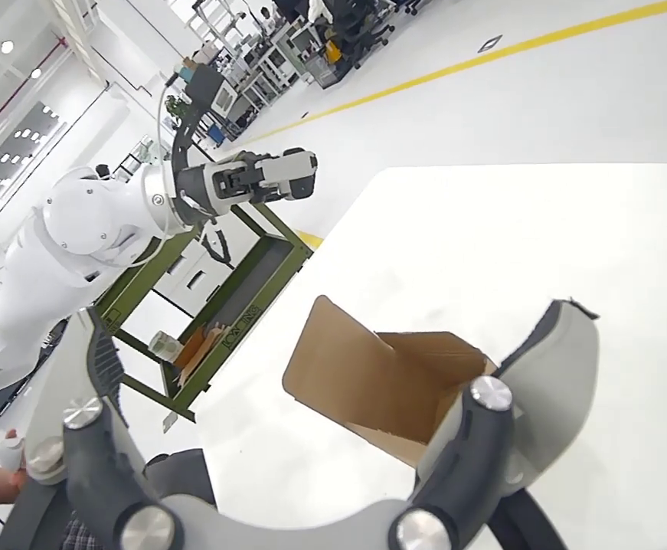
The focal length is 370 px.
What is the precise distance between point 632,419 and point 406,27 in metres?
4.041

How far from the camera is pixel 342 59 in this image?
10.999ft

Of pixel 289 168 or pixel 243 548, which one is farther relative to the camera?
pixel 289 168

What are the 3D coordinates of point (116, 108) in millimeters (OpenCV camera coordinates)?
(-3010, -2329, 4787)

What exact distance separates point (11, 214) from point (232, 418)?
225.46 inches

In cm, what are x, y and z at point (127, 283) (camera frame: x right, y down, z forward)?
(-51.2, 1.7, 86.4)

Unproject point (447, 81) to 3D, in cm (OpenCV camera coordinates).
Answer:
(67.7, -116.3, 221.5)

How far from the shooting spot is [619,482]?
23.5 centimetres

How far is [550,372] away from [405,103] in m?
2.666

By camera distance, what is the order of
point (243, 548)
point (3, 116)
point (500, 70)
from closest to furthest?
point (243, 548) < point (500, 70) < point (3, 116)

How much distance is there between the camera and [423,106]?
223.4 centimetres

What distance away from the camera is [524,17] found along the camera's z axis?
206.4cm

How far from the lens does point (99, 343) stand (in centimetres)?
9.5

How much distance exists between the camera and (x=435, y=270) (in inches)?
18.36

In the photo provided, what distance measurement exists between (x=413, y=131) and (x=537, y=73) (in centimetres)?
65.3

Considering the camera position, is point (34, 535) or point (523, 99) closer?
point (34, 535)

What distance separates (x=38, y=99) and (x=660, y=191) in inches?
253.61

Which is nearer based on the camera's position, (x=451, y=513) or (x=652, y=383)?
(x=451, y=513)

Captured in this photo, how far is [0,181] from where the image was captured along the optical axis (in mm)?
4437

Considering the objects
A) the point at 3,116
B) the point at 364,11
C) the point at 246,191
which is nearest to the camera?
the point at 246,191

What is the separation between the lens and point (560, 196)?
403 mm

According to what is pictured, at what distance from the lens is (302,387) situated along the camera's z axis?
25.5 centimetres

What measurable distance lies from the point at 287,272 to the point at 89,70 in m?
5.672
